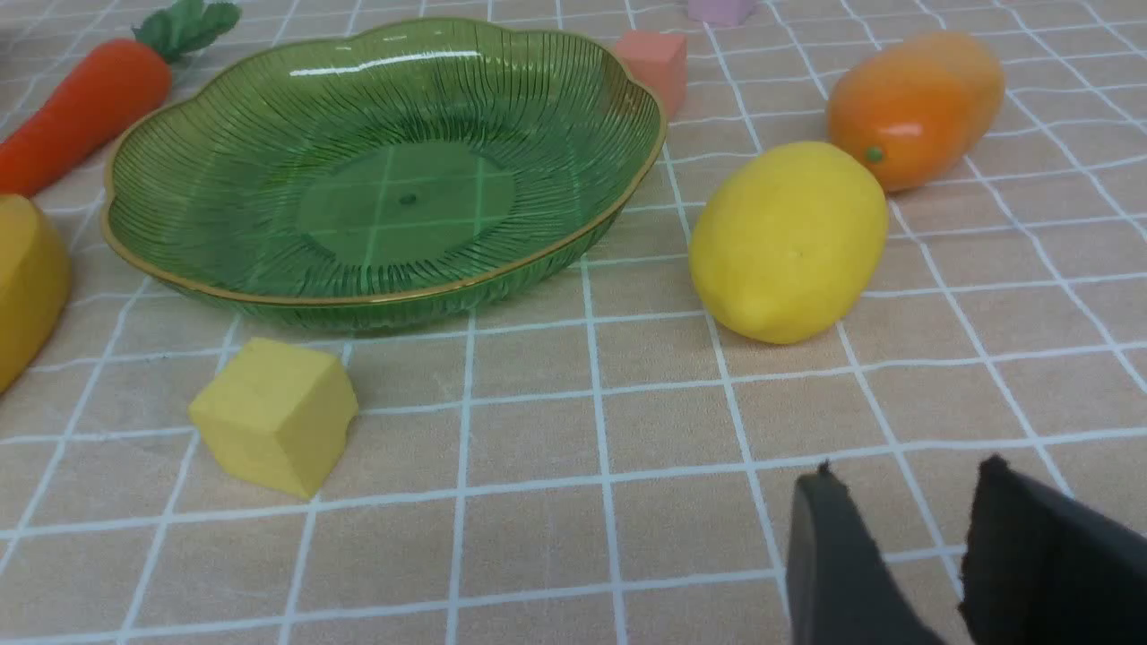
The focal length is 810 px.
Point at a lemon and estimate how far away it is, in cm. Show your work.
Pixel: (788, 243)
Edge pixels: (726, 328), (851, 156)
Size in pixels = √((851 − 726)² + (328 − 156)²) = 213 px
Physical size ≈ 7.5 cm
Distance = focal length × physical size ÷ size in pixels = 810 × 7.5 ÷ 213 = 28.5 cm
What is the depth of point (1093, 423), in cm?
26.7
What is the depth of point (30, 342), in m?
0.323
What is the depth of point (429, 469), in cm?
27.5
